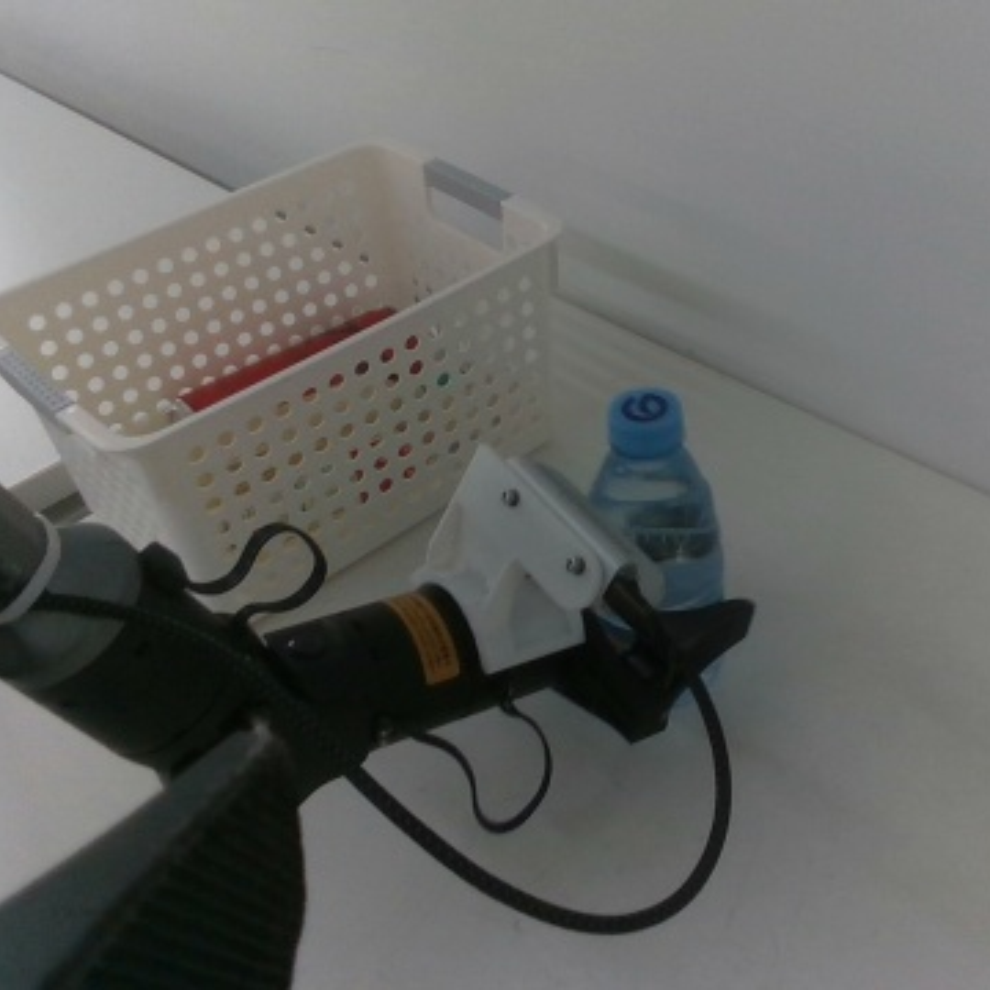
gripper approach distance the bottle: 38.5 centimetres.
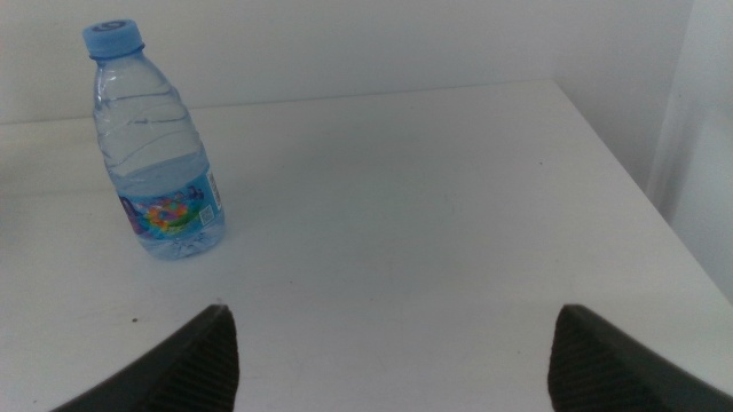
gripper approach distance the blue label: 22.9 centimetres.
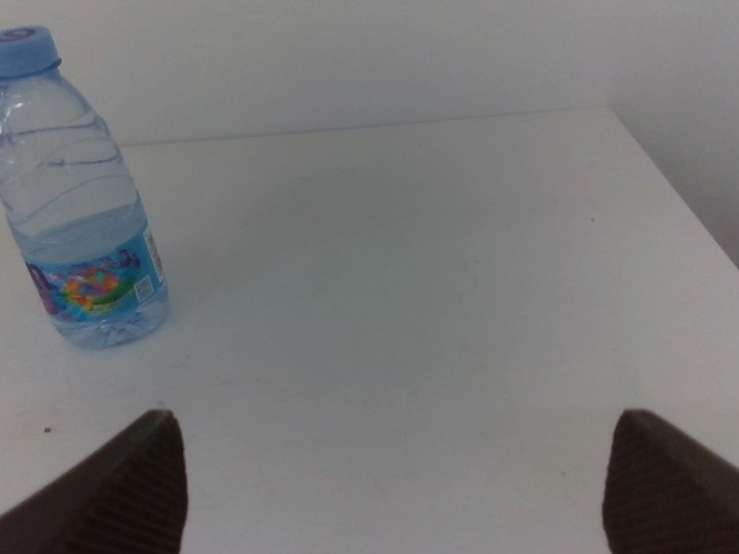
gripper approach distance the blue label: 23.0 centimetres.
